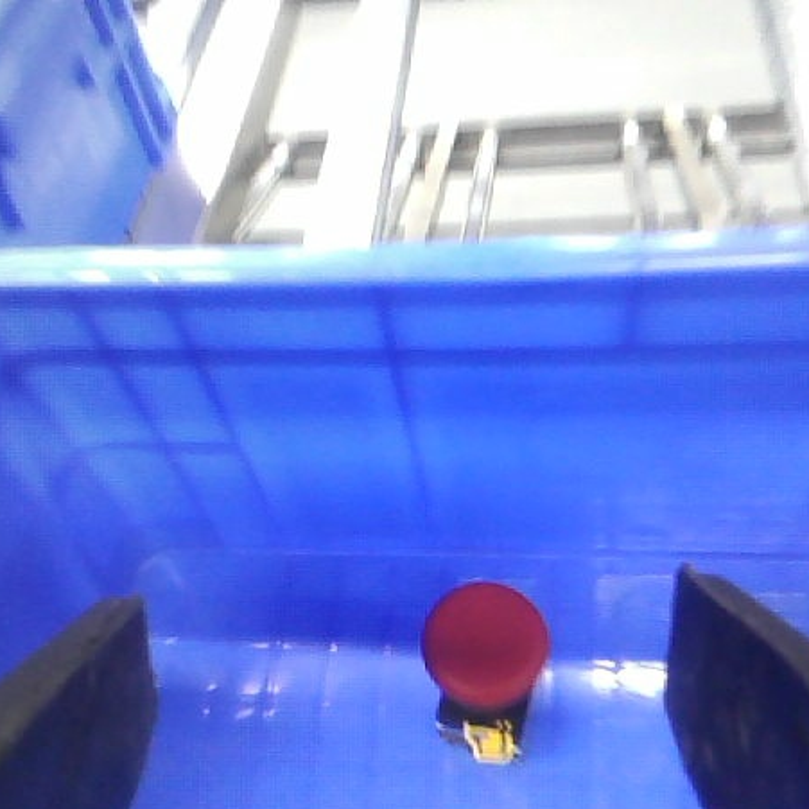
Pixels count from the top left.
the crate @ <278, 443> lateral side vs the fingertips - Left
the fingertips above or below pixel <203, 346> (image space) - Below
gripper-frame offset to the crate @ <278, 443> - Left: 4.1 cm, then down: 4.6 cm, then forward: 18.3 cm
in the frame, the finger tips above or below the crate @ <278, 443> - Below
